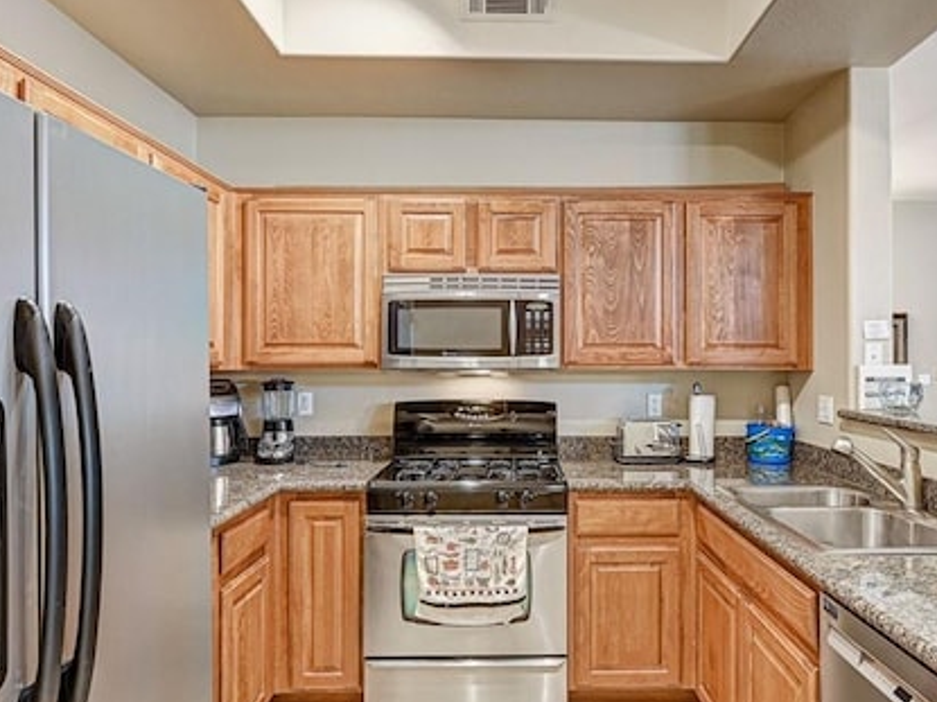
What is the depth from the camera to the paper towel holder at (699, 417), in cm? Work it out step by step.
Edge pixels: (700, 384), (698, 463)
Physical size across the view ≈ 36.2 cm
Size in pixels = √((700 - 698)² + (463 - 384)²) = 79 px
Focal length ≈ 700 px
Depth = focal length × physical size / size in pixels = 700 × 36.2 / 79 = 320.8 cm
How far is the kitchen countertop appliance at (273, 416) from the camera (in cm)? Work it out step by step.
Edge pixels: (278, 378), (274, 463)
Physical size across the view ≈ 39.7 cm
Size in pixels = √((278 - 274)² + (463 - 378)²) = 85 px
Depth = focal length × physical size / size in pixels = 700 × 39.7 / 85 = 326.9 cm
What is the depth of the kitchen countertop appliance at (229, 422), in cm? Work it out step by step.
Edge pixels: (223, 378), (228, 464)
Physical size across the view ≈ 38.9 cm
Size in pixels = √((228 - 223)² + (464 - 378)²) = 86 px
Depth = focal length × physical size / size in pixels = 700 × 38.9 / 86 = 316.6 cm
